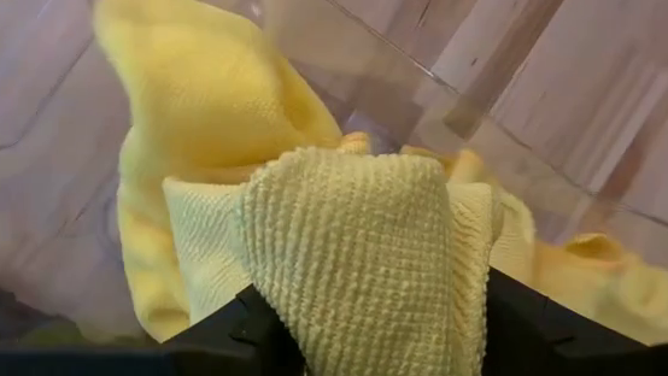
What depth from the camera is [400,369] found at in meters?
0.072

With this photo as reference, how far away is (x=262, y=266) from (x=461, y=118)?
7.60 inches

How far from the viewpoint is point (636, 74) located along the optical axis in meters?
0.242

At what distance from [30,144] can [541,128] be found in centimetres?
29.6

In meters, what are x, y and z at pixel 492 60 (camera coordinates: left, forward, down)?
(-0.097, 0.236, -0.077)

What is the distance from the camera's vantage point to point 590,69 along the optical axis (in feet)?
0.787

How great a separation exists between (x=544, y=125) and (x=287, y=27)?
16.7 centimetres

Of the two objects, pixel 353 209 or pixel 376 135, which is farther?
pixel 376 135

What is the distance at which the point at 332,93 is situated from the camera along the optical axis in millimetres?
229

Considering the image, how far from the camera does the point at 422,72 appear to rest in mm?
233

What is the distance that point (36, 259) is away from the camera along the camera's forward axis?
8.65 inches

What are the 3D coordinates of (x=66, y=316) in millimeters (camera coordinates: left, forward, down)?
(150, 221, 72)

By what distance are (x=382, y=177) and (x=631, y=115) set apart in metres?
0.252

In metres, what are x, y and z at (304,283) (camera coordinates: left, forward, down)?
(0.005, 0.072, 0.018)

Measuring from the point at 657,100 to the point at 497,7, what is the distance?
0.122 m

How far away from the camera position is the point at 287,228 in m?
0.072

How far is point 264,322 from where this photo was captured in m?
0.065

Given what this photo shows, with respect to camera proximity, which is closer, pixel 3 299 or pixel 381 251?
pixel 381 251

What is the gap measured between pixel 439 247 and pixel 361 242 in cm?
1.7

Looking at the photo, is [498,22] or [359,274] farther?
[498,22]

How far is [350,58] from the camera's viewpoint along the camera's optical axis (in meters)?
0.230
